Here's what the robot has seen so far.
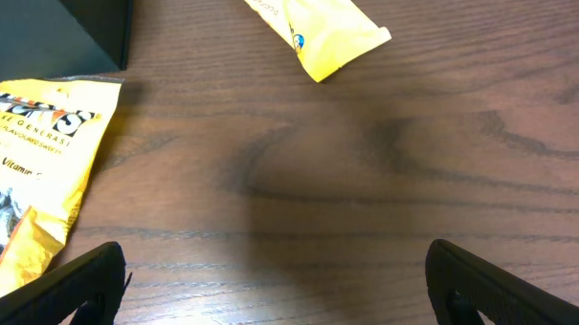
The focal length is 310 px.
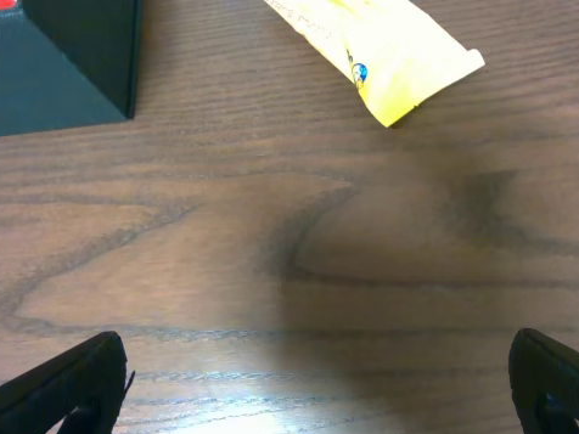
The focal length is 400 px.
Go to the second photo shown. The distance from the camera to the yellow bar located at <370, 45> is 190 millimetres.
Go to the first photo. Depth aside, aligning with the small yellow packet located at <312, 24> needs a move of 26 millimetres right and 63 millimetres up.
